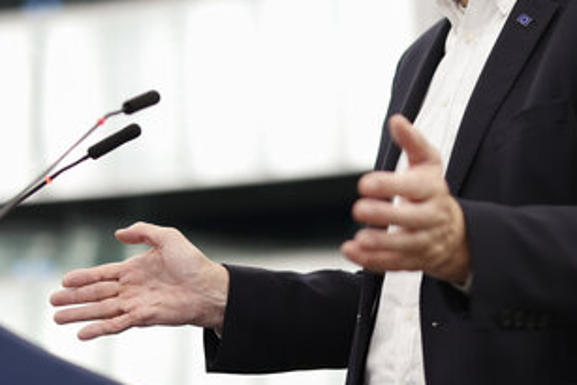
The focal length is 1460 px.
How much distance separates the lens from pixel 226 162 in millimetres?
14880

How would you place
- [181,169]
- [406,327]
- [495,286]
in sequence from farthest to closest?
[181,169], [406,327], [495,286]

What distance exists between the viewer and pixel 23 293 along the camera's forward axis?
50.8ft

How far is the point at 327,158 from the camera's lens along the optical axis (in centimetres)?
1436

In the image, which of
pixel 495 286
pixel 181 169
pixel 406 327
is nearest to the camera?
pixel 495 286

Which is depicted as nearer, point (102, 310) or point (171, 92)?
point (102, 310)

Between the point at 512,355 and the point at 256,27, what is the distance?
13521 millimetres

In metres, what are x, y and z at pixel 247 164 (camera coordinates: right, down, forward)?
(-0.41, -0.29, 14.79)

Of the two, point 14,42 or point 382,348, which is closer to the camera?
point 382,348

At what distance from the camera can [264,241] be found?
50.2 feet

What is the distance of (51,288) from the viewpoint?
15172 millimetres

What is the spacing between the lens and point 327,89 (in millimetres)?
14422

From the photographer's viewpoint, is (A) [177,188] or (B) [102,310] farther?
(A) [177,188]

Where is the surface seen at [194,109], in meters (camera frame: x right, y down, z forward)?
(-0.96, -0.85, 15.10)

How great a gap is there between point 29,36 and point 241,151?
2.87 m

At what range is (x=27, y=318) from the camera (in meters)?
15.3

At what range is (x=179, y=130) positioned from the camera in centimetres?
1515

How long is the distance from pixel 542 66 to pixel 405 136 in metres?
0.42

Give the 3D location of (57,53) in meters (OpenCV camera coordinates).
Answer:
(-2.46, -1.49, 15.82)

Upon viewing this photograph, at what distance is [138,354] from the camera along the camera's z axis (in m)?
15.2

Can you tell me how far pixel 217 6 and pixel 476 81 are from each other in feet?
44.5

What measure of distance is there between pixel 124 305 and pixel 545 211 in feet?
1.93

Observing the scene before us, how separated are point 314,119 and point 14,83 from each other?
355 centimetres
